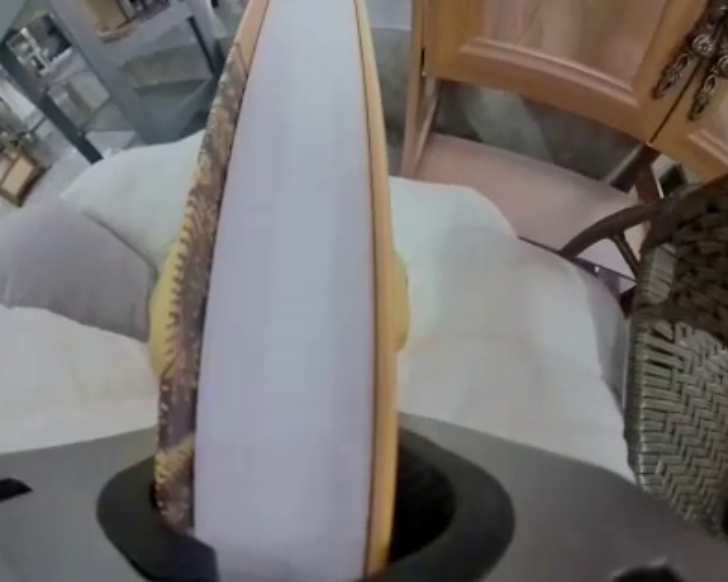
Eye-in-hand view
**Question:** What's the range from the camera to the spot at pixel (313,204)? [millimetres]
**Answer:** The distance between the lens and the spot at pixel (313,204) is 81 millimetres.

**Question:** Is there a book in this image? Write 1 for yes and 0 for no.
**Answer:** 1

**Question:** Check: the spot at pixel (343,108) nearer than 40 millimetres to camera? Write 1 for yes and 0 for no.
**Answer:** 0

